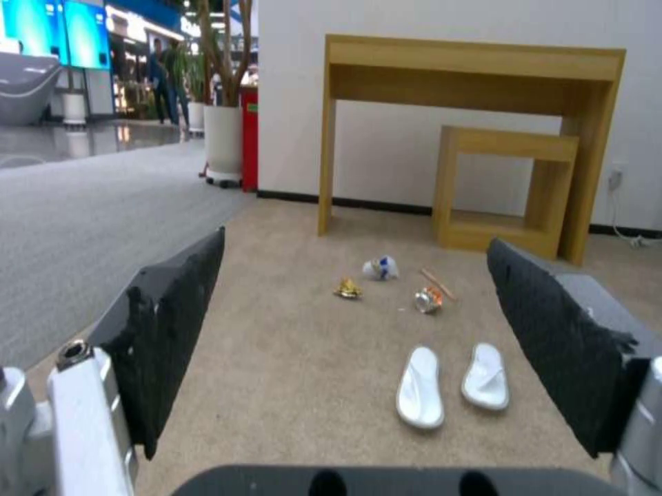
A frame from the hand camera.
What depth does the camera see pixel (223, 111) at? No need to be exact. around 237 centimetres
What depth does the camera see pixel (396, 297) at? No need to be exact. around 120 centimetres
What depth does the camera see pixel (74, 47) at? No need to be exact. around 611 centimetres
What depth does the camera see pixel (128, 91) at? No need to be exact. around 668 centimetres
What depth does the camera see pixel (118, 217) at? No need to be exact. around 178 centimetres
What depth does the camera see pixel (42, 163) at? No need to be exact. around 292 centimetres
